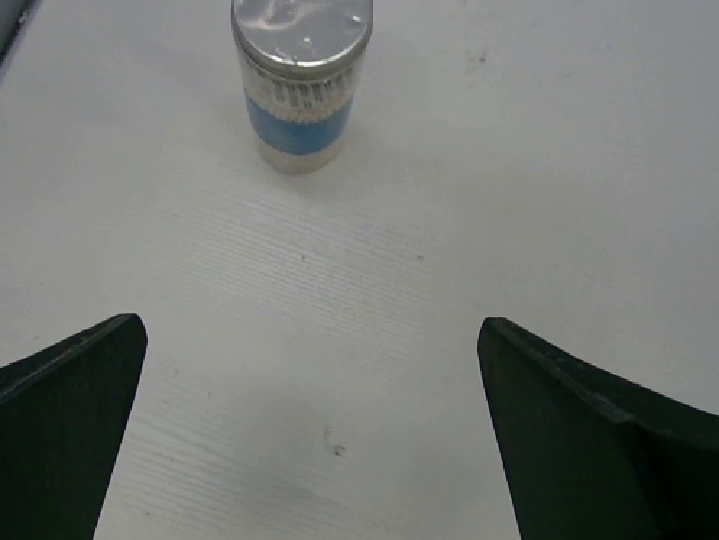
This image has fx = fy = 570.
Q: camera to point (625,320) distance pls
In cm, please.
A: The scene depth at point (625,320) is 37.5 cm.
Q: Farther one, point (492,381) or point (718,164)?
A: Depth comparison of point (492,381) and point (718,164): the farther is point (718,164).
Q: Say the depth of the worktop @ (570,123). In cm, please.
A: The worktop @ (570,123) appears at a camera distance of 38.7 cm.
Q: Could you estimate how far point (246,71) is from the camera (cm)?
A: The camera is separated from point (246,71) by 24.1 cm.
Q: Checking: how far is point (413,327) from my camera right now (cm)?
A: Looking through the camera, point (413,327) is about 35.9 cm away.
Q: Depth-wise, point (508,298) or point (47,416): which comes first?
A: Of point (508,298) and point (47,416), the one in front from the camera's view is point (47,416).
